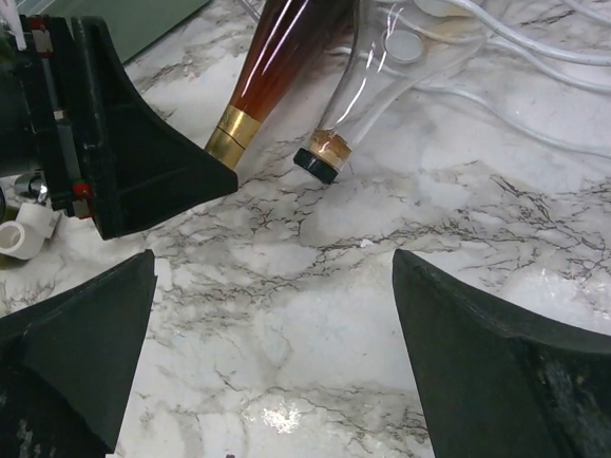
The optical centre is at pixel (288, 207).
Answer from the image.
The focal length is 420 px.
Suppose the fingertips of the gripper sit at the origin. Along the camera axes, x right, y down, z forward, where is the bottle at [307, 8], in millimetres? Answer: (20, -160, 142)
How would the fingertips need to move, in millimetres along the camera axes x right, y down, z forward, to reach the small white cylinder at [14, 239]? Give x, y, z. Answer: (-275, 13, 270)
